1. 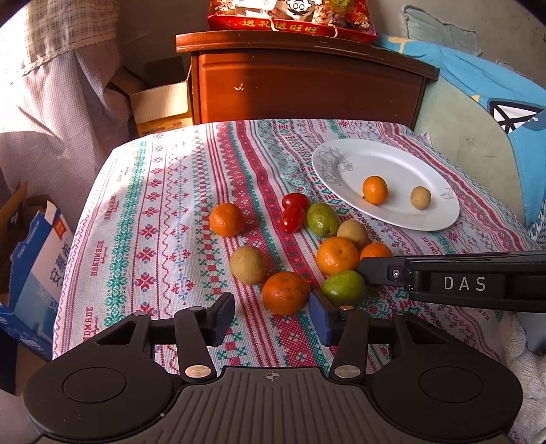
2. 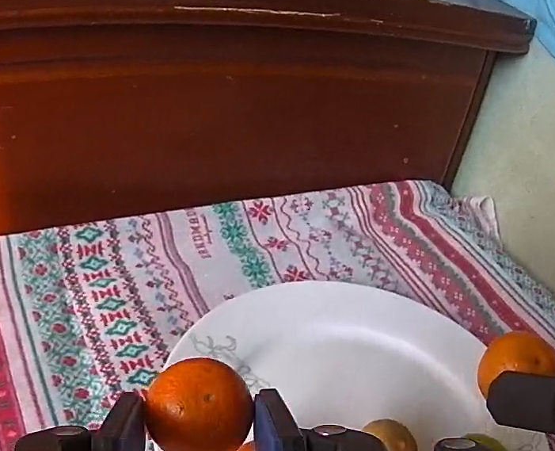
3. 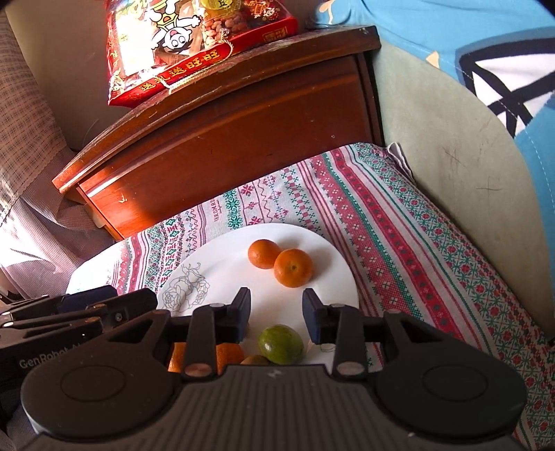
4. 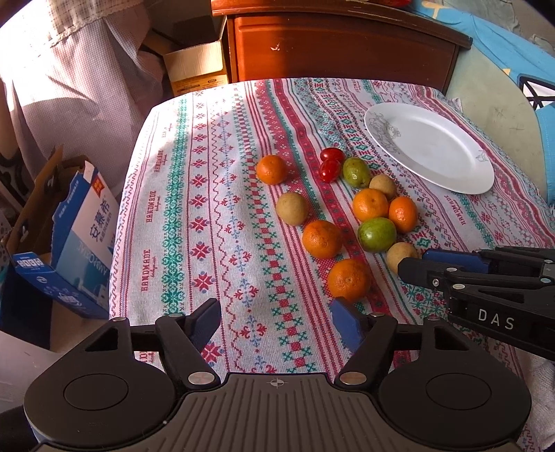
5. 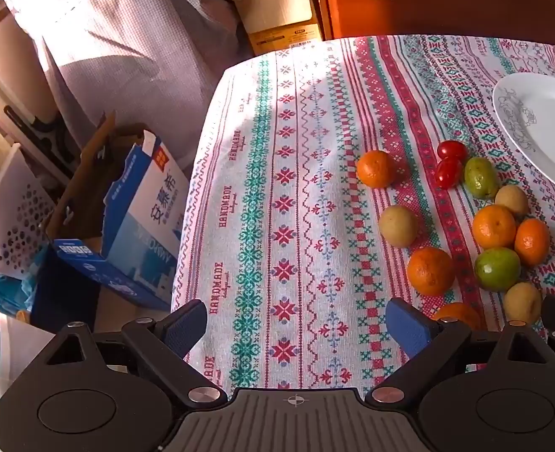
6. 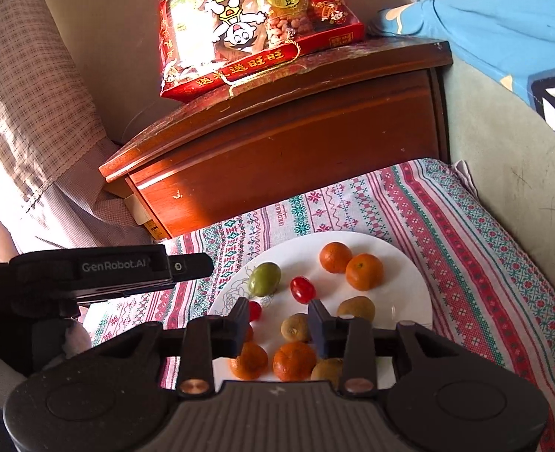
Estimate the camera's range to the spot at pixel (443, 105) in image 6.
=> 291 millimetres
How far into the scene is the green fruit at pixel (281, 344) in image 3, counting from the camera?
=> 163 millimetres
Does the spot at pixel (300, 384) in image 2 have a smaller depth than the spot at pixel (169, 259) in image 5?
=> yes
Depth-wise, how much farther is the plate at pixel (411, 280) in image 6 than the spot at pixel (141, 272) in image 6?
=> 93 millimetres
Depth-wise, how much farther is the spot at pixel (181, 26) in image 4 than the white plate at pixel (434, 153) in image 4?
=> 249 millimetres
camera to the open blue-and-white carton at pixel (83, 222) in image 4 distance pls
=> 375 millimetres
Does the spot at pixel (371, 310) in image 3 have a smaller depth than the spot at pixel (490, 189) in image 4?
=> yes
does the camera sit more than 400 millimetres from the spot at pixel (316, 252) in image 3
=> no
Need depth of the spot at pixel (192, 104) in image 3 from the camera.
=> 251 millimetres
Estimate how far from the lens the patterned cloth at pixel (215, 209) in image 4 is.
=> 232 millimetres
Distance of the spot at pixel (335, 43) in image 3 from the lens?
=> 218 millimetres
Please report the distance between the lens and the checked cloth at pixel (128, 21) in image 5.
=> 371 millimetres
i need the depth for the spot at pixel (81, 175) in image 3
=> 285 millimetres
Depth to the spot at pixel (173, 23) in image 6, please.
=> 411 millimetres
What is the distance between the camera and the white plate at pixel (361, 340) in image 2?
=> 328 millimetres
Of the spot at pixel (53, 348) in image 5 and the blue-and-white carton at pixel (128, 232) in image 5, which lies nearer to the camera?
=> the spot at pixel (53, 348) in image 5
